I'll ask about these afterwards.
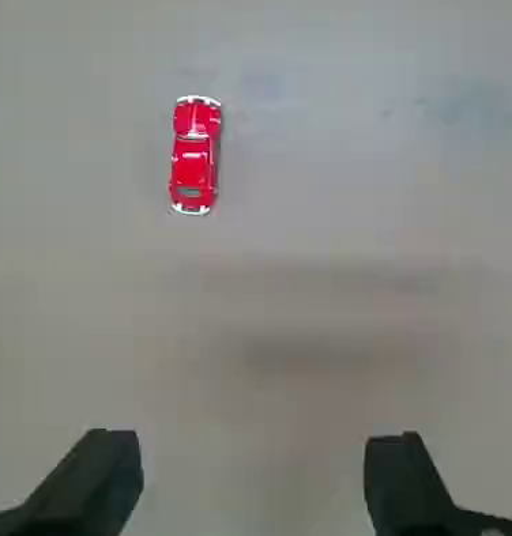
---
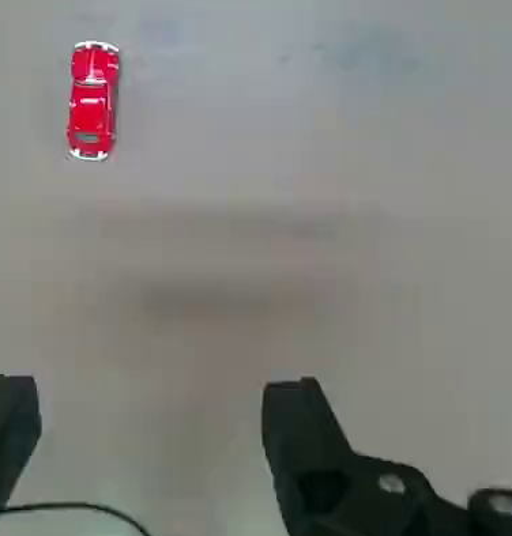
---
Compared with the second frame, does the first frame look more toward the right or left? Left.
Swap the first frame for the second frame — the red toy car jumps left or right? Left.
